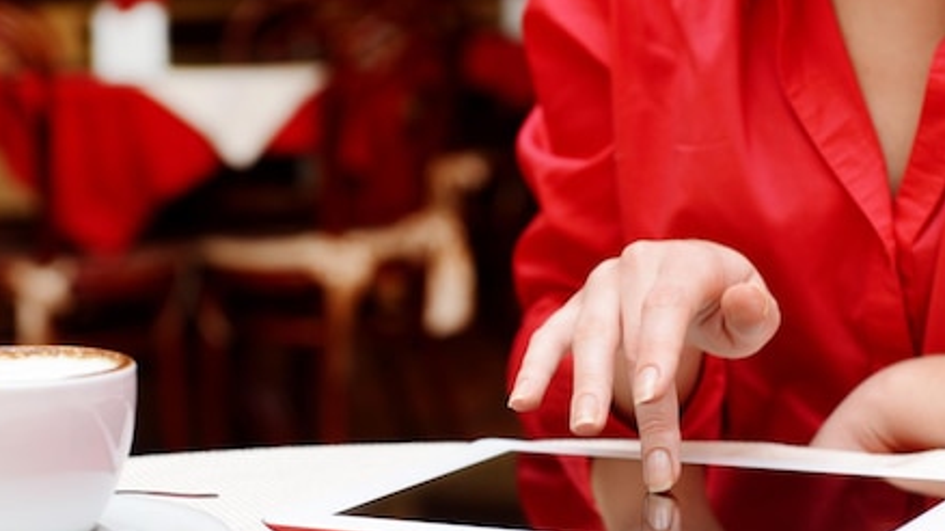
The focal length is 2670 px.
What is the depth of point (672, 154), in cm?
139.2
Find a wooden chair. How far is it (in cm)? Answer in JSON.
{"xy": [341, 216], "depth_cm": 337.7}
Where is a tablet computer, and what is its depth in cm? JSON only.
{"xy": [678, 523], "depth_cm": 95.8}
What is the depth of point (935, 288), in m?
1.342
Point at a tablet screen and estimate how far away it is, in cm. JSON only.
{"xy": [689, 508], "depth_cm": 99.0}
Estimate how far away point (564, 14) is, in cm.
144.4
